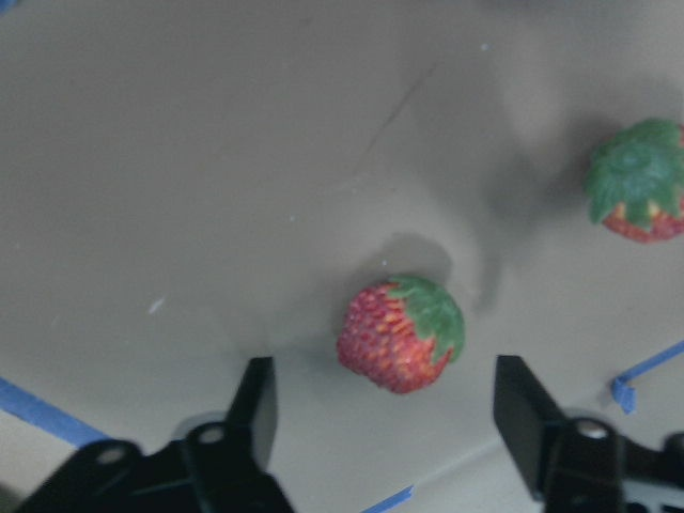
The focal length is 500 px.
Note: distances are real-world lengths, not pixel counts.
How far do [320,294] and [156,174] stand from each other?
0.184 ft

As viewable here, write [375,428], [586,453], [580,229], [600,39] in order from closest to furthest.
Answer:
1. [586,453]
2. [600,39]
3. [580,229]
4. [375,428]

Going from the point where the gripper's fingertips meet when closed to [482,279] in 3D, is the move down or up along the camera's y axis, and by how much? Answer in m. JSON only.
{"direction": "up", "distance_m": 0.031}

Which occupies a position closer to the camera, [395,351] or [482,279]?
[395,351]

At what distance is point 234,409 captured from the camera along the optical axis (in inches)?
4.62

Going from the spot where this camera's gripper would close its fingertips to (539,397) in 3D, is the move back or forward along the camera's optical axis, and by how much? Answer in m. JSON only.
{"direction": "back", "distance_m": 0.037}

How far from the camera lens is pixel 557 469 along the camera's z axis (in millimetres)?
87

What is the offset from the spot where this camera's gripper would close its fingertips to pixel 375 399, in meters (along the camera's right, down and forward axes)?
(-0.002, 0.014, 0.022)

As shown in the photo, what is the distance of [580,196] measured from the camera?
0.481 ft

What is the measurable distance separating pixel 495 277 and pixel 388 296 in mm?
44

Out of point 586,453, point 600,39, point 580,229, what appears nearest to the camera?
point 586,453

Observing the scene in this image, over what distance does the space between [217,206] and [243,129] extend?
2.0 cm

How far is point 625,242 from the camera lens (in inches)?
6.49

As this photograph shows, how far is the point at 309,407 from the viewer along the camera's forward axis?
0.570ft

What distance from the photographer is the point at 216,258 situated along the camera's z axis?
12.6cm

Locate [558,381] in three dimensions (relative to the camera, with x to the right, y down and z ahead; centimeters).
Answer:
(8.7, 5.2, 20.8)

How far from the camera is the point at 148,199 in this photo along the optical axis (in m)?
0.111

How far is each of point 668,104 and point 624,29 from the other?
0.100 ft

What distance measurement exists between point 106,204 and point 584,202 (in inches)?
5.09

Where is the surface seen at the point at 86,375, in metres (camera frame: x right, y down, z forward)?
(-0.073, 0.033, 0.138)

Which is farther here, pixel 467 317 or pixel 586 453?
pixel 467 317

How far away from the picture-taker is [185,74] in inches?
3.85

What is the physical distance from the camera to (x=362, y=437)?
7.64 inches

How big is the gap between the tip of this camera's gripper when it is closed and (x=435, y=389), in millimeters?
37

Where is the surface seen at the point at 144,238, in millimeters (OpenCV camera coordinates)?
(-48, -4, 117)

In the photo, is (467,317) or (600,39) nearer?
(600,39)

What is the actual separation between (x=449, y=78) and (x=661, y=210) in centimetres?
6.1
